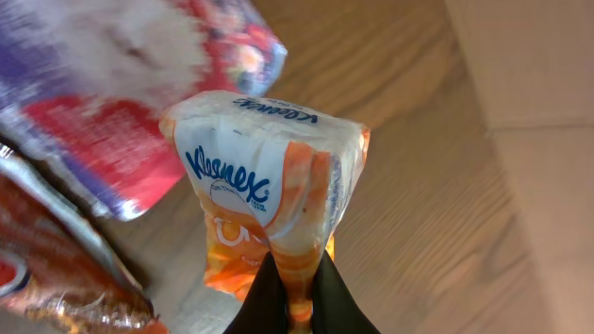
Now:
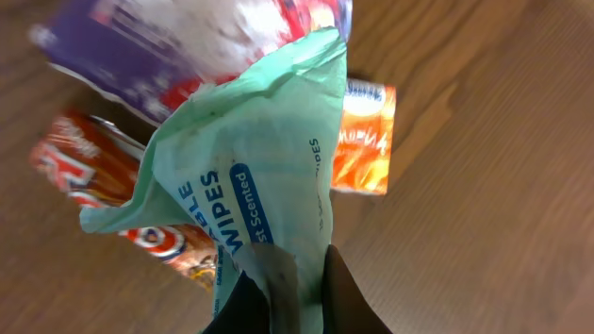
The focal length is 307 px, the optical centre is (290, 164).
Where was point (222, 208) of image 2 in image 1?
moved
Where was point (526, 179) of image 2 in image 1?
[398, 238]
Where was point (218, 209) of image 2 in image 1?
moved
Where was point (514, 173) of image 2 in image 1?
[391, 231]
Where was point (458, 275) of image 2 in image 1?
hidden
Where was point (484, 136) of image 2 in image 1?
[376, 194]
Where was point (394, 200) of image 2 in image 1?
hidden
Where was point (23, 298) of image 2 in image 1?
out of view
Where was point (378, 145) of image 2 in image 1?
hidden
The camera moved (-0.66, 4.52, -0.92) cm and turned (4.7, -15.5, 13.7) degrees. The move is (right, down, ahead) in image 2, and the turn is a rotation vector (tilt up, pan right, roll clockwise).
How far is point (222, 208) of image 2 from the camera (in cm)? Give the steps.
Same point in image 1: it moved, so can't triangulate
Estimated depth ≈ 7.3 cm
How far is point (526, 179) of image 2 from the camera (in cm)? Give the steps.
Same point in image 1: (398, 238)
Lens distortion: small
Without the rotation = (398, 238) rotated by (-4.7, 15.5, -13.7) degrees = (529, 235)
Disparity in y = 235 − 179 = 56 px
Pixels from centre = 235 − 164 = 71 px
Depth = (focal length × move down − pixels from centre × move ahead) / disparity = (307 × 4.52 − 71 × (-0.92)) / 56 = (1387.64 − (-65.32)) / 56 = 1452.96 / 56 = 25.9 cm
